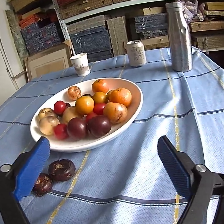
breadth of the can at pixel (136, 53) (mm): 66
